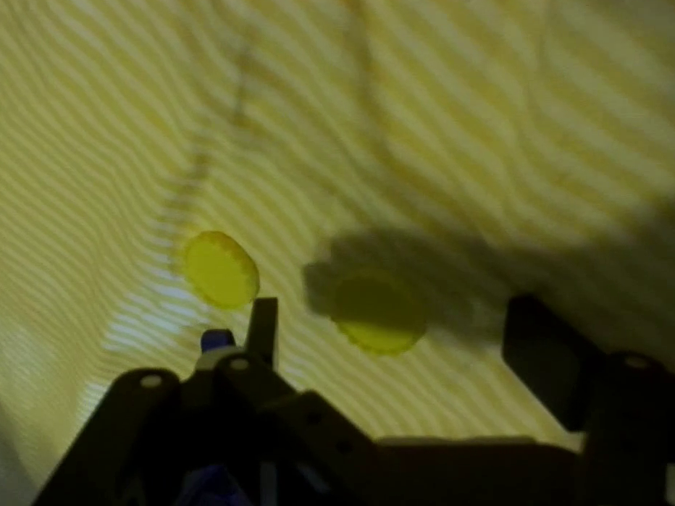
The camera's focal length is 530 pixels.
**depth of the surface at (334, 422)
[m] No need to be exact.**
The surface at (334, 422) sits about 0.09 m away.

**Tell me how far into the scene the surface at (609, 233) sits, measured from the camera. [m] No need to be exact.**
Its depth is about 0.13 m.

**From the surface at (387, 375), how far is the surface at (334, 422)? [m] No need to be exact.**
It comes to 0.09 m.

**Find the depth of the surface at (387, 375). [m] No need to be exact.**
Depth: 0.18 m.

